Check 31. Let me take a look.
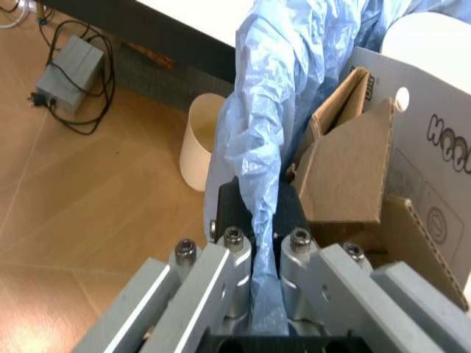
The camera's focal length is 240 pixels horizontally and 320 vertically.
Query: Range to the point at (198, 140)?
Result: Looks like 40.9 inches.
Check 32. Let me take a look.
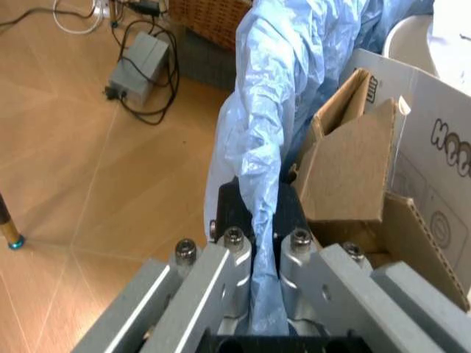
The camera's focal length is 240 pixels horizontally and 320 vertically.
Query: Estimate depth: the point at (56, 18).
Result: Approximately 38.1 inches.
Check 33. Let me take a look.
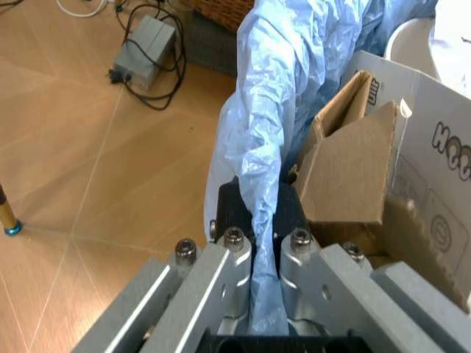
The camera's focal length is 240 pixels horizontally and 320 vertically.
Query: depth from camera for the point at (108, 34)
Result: Approximately 36.1 inches.
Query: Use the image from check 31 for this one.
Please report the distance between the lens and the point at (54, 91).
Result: Around 33.9 inches.
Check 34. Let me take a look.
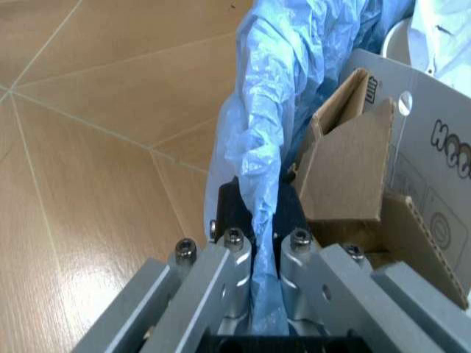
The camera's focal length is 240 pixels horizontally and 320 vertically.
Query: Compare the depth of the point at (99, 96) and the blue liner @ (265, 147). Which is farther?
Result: I think the point at (99, 96).
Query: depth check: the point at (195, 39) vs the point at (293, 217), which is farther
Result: The point at (195, 39) is further away.
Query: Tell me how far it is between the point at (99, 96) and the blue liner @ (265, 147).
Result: It's about 13.6 inches.
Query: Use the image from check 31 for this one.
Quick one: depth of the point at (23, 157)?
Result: That's 30.9 inches.
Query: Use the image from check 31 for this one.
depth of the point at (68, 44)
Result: It's roughly 37.2 inches from the lens.
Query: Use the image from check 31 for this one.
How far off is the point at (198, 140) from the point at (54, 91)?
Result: That's roughly 21.4 inches.
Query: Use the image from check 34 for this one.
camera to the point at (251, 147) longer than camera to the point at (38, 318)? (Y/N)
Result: N
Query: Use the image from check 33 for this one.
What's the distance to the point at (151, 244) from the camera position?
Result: I'd say 25.4 inches.
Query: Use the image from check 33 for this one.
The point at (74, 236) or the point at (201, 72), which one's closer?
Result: the point at (74, 236)
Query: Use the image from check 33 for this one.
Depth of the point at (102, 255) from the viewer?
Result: Close to 23.8 inches.
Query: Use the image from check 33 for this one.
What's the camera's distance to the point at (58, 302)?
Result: The camera is 21.4 inches from the point at (58, 302).
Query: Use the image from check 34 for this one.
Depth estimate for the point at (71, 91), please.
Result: Somewhere near 13.8 inches.
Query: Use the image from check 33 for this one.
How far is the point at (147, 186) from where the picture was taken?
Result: Around 27.9 inches.
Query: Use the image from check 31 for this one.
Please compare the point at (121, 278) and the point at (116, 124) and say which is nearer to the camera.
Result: the point at (121, 278)
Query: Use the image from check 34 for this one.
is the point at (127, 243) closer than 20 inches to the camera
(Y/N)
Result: Y
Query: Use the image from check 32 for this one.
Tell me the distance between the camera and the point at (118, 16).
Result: Maybe 41.2 inches.
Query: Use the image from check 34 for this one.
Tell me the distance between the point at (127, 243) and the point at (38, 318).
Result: Around 3.9 inches, point to point.
